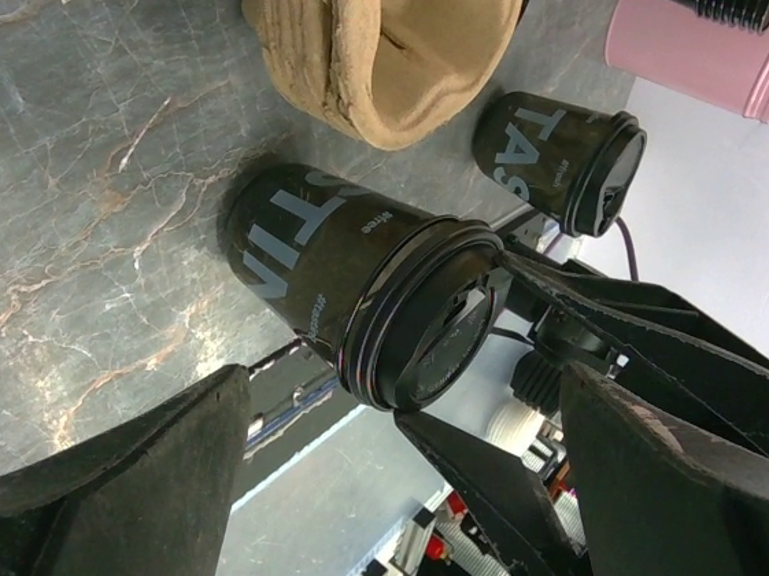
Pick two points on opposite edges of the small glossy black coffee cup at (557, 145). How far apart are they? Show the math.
Physical size ≈ 7.0 cm
Edges: (534, 206), (573, 106)
Apparent size = √((573 - 534)² + (206 - 106)²) = 107 px
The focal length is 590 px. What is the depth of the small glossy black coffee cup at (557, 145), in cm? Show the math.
Distance = focal length × physical size / apparent size = 590 × 7.0 / 107 = 38.6 cm
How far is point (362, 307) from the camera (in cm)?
22.0
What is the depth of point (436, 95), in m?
0.224
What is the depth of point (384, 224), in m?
0.232
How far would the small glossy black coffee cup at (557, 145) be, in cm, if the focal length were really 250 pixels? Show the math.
Distance = focal length × physical size / apparent size = 250 × 7.0 / 107 = 16.4 cm
